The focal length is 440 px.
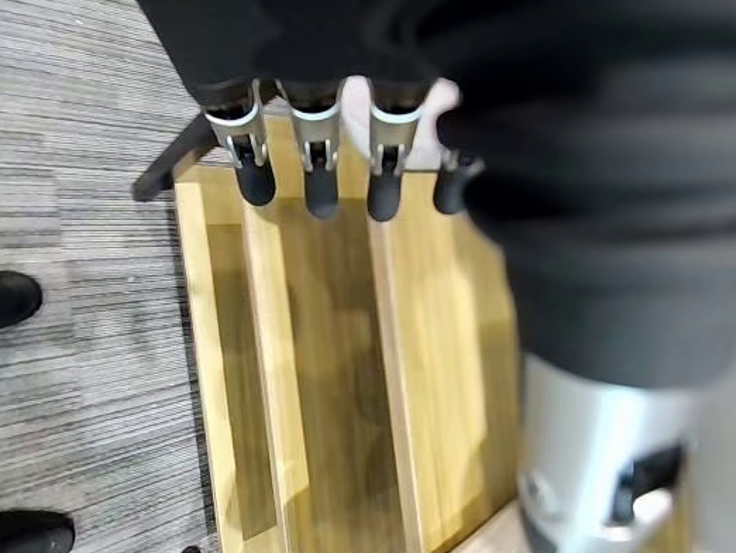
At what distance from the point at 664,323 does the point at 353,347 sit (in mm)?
408

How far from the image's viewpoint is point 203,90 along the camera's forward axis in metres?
0.10

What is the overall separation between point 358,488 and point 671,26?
0.47m

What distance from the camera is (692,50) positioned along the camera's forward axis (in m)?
0.04

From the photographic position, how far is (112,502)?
561 millimetres

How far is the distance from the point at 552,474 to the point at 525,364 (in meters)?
0.02

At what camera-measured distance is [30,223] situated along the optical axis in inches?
20.89

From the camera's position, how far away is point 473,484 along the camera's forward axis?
300 millimetres

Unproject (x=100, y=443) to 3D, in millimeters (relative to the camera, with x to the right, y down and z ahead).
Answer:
(-331, 208, 557)

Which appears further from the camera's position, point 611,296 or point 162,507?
point 162,507

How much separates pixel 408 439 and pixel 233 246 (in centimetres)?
38.1

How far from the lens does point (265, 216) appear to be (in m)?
0.41

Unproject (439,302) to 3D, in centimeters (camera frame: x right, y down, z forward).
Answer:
(4.8, 1.8, 29.3)

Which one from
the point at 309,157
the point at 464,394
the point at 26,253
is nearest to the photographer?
the point at 309,157

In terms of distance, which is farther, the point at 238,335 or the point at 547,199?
the point at 238,335

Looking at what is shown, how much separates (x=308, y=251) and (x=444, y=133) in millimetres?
367

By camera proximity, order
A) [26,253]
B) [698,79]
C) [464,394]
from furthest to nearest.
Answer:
[26,253], [464,394], [698,79]

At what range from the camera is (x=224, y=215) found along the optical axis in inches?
22.14

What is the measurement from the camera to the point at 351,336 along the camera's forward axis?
0.45 m

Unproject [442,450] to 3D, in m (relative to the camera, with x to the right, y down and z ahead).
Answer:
(0.049, 0.115, 0.285)

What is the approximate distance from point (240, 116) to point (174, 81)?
0.60 meters

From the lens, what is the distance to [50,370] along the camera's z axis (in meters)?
0.53

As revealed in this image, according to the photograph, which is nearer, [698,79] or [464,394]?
[698,79]
